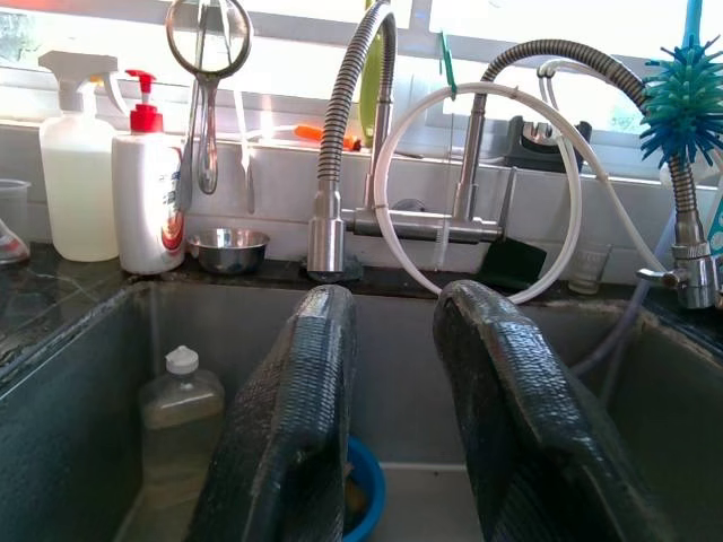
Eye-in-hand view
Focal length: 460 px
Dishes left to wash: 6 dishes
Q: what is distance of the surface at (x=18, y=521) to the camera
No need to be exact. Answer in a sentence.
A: It's roughly 27 cm from the lens.
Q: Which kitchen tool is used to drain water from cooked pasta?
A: A colander
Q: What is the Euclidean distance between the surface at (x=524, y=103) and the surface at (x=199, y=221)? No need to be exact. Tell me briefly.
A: Just about 35 cm.
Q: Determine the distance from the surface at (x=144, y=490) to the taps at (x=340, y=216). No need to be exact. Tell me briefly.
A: Looks like 36 cm.
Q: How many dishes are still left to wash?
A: There are 6 dishes left to wash.
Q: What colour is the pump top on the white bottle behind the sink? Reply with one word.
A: Red
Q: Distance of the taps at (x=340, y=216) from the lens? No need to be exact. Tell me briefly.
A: Roughly 28 cm from the viewpoint.
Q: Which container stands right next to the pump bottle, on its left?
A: A spray bottle stands to the left of the pump bottle.
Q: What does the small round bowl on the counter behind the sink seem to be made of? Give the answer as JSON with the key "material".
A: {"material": "metal"}
